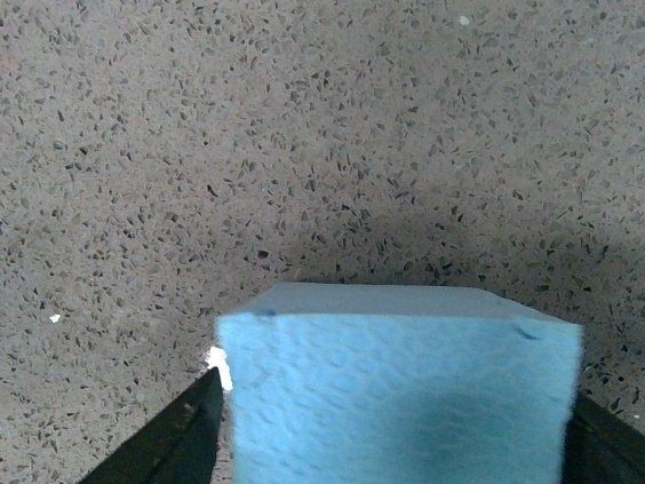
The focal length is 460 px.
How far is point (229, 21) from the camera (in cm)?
13.1
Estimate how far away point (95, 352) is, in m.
0.141
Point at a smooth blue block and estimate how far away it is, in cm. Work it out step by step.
Position in the image: (401, 413)
Opposite edges: (233, 414), (570, 414)
Size in pixels = 570 - 233 = 337 px
Actual size ≈ 5.1 cm
Depth = focal length × actual size / size in pixels = 460 × 5.1 / 337 = 7.0 cm
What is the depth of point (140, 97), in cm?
13.5
